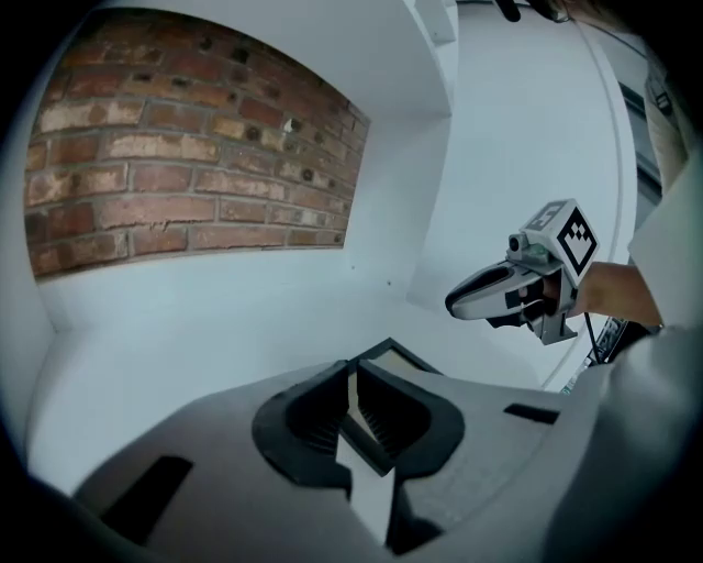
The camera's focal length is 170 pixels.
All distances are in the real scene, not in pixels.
Q1. Could you work out the distance between the spot at 453,262 and the spot at 325,229?
A1. Around 0.411 m.

Q2. Quick one: the spot at 453,262 or the spot at 325,229, which is farther out from the camera?
A2. Looks like the spot at 325,229.

Q3. Under 0.96 m from the camera, the spot at 392,155? Answer yes or no.
A3. yes

Q4. Estimate how far from the lens the spot at 226,169 is.
A4. 0.257 m from the camera.

